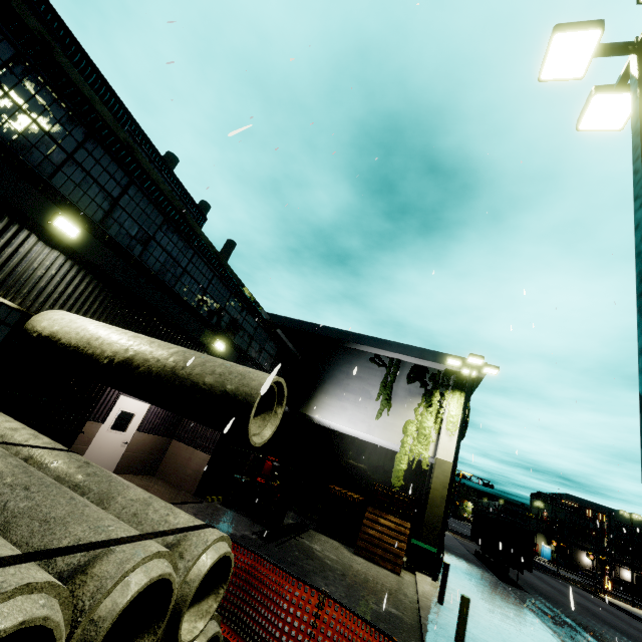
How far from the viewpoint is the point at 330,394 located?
801 inches

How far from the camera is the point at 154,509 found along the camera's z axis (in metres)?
3.76

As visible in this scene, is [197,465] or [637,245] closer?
[637,245]

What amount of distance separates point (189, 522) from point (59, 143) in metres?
7.30

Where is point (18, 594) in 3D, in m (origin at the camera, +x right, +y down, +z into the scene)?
(-1.64, 1.48, 1.74)

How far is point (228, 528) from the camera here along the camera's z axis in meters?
10.5

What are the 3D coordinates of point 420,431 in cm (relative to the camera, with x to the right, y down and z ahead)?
(560, 622, 1800)

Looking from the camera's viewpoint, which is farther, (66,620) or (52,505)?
(52,505)

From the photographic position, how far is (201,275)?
1055cm

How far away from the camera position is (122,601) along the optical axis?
2316mm

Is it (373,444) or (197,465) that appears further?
(373,444)

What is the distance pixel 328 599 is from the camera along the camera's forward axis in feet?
16.0

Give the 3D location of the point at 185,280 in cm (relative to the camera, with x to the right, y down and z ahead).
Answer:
(-422, -126, 997)

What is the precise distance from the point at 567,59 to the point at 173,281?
32.4 ft

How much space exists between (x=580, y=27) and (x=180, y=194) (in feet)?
40.3

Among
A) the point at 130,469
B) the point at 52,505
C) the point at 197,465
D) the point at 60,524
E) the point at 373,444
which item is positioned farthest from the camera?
the point at 373,444

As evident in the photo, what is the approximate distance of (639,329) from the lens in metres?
3.09

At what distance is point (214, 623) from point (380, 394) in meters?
16.5

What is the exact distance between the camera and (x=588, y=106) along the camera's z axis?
5.53 metres

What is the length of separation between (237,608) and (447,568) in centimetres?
889

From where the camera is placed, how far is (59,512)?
9.29ft

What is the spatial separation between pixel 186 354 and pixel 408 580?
43.8ft

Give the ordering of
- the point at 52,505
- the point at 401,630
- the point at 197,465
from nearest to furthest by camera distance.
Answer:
the point at 52,505 → the point at 401,630 → the point at 197,465
